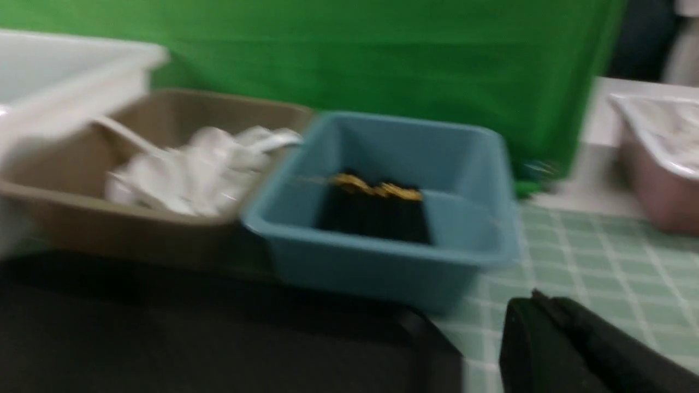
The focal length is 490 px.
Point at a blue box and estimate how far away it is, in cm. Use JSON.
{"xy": [383, 273], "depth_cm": 40.9}
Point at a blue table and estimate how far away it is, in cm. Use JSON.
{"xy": [600, 262], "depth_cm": 53.0}
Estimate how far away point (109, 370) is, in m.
0.368
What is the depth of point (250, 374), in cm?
37.1
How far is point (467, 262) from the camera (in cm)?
36.9
